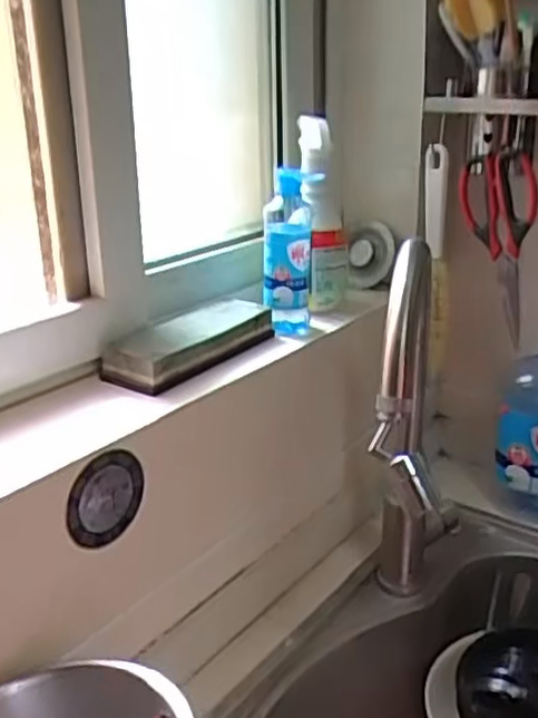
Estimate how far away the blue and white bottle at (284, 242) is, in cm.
82.3
